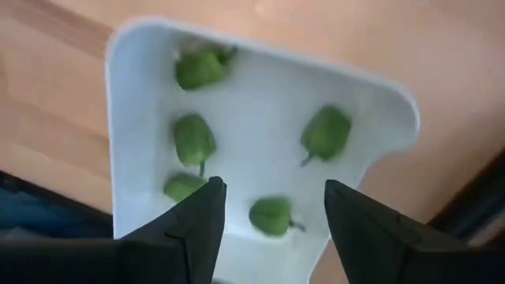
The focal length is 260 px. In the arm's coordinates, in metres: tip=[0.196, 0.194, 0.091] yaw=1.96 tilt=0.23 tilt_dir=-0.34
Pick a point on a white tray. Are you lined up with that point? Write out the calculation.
White tray: at (258, 107)
Spot straight below the gripper: (288, 103)
Error right in the picture ≈ -0.023 m
Error up in the picture ≈ -0.005 m
Picture right, in the arm's axes = (cos(yaw), sin(yaw)) = (cos(1.96), sin(1.96)) = (-0.379, 0.925)
Picture up, in the arm's axes = (-sin(yaw), cos(yaw)) = (-0.925, -0.379)
Move = error right × picture right + error up × picture up = -0.023 × (-0.379, 0.925) + (-0.005) × (-0.925, -0.379) = (0.013, -0.019) m
Target = tip + move = (0.196, 0.194) + (0.013, -0.019) = (0.209, 0.175) m
Distance to move = √(0.013² + (-0.019)²) = 0.023 m
Lined up (within 0.02 m)? 0.023 ≥ 0.02, so no
